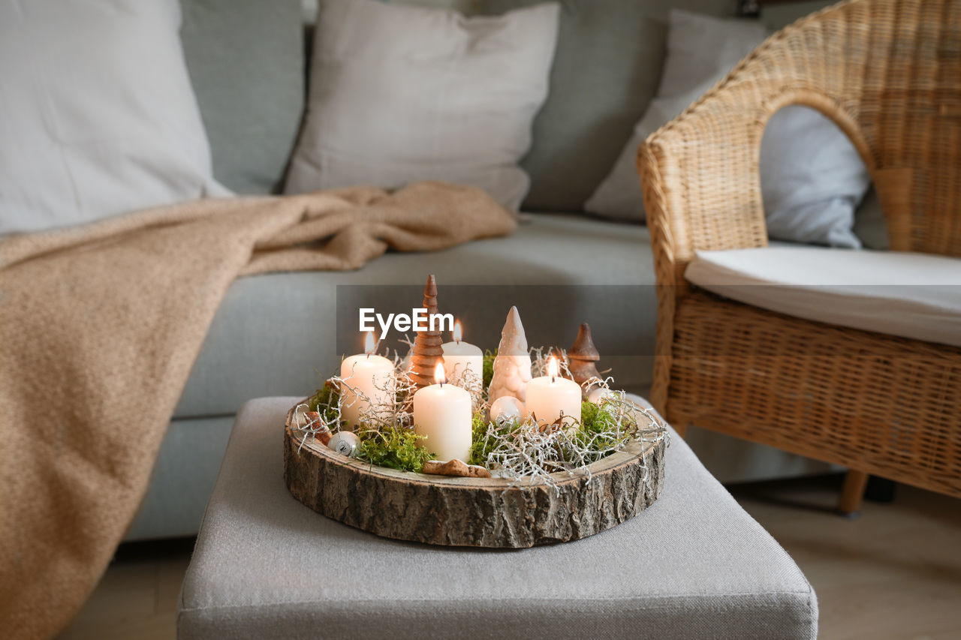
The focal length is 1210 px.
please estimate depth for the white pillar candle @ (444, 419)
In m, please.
0.939 metres
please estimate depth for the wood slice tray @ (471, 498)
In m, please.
0.886 metres
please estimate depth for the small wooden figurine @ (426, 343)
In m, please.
1.006 metres
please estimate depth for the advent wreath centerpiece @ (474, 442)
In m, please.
0.978 metres
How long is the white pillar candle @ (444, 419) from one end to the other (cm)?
7.5 centimetres
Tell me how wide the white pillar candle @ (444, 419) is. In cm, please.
4.5 centimetres
